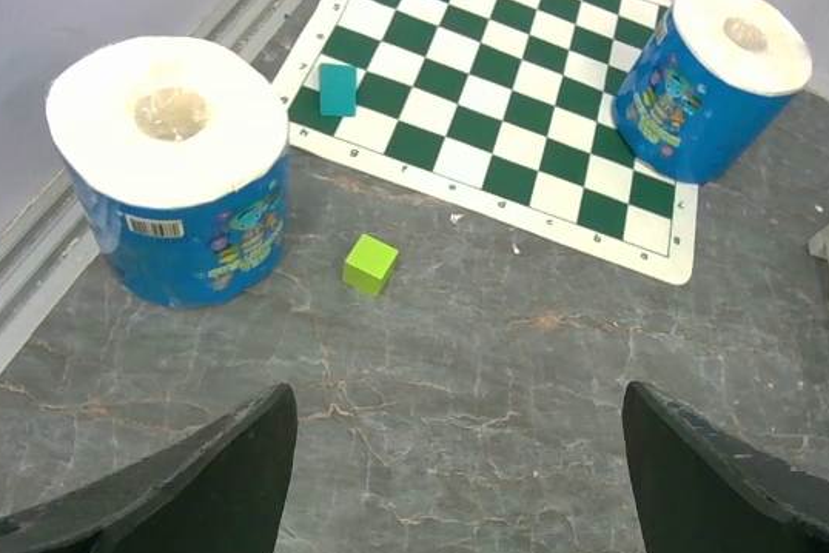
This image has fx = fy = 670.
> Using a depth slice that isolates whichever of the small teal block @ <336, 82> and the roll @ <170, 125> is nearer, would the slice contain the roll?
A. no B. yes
B
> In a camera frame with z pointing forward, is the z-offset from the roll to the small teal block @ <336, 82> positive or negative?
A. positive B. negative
A
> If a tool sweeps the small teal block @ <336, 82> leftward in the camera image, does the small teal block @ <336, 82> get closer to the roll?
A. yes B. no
A
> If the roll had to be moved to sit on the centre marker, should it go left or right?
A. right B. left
A
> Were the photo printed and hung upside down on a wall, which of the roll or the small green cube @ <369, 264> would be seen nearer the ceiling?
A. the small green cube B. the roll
A
